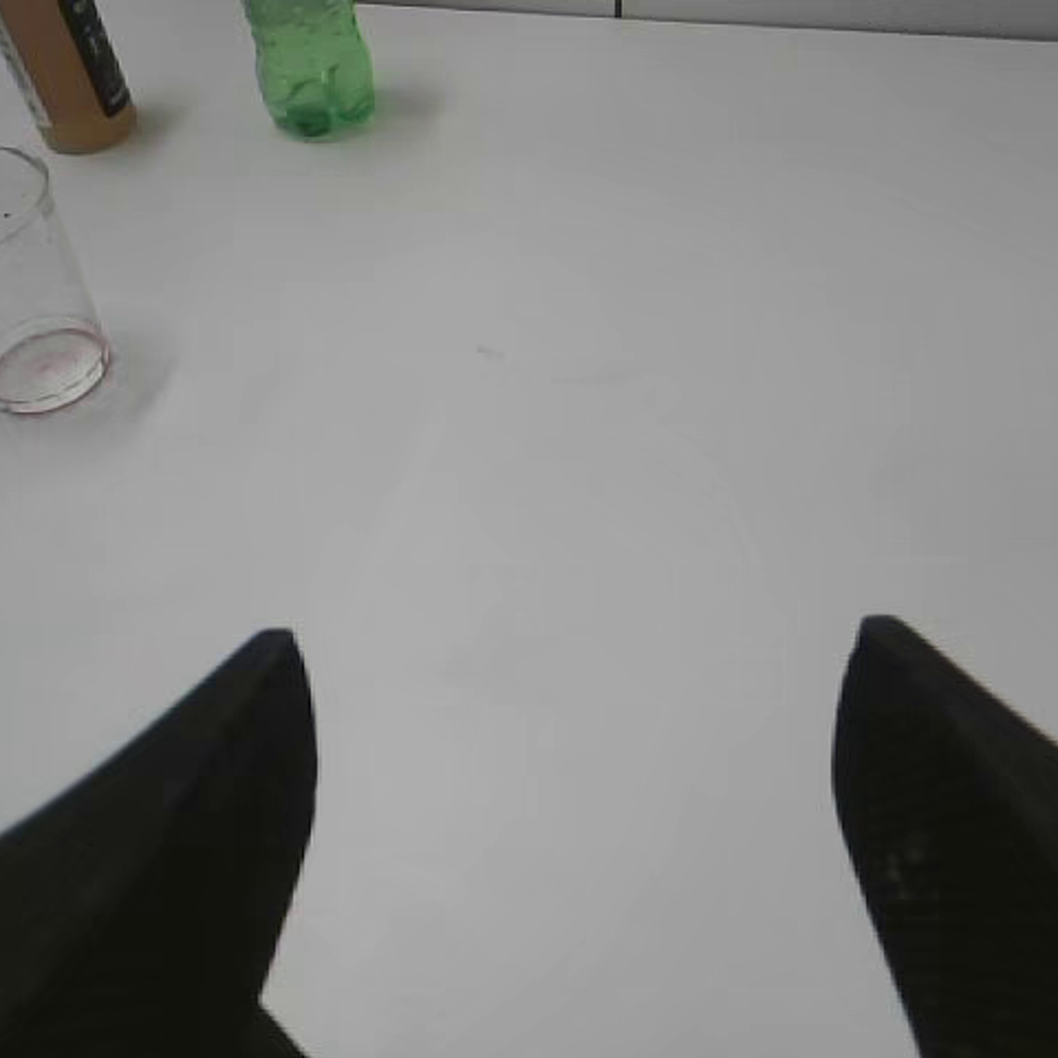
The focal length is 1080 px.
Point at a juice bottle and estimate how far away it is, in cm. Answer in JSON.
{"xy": [58, 78], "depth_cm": 54.6}
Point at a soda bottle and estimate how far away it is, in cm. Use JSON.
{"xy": [311, 67], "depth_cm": 55.1}
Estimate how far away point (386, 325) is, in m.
0.489
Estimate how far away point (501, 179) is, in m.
0.555
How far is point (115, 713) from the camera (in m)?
0.365
